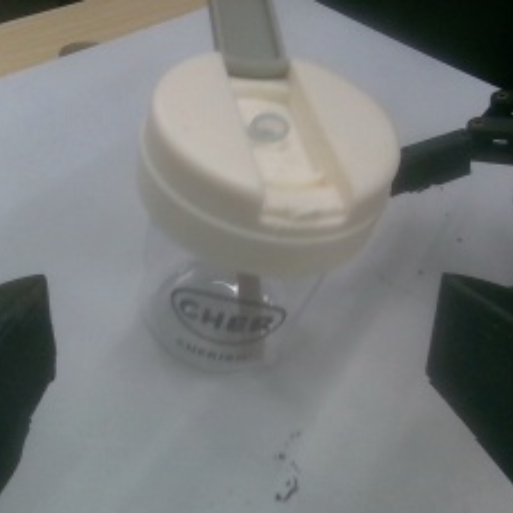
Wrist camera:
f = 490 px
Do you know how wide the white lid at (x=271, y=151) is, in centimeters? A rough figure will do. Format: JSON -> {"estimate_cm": 7}
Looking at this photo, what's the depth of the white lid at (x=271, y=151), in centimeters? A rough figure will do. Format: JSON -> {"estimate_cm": 14}
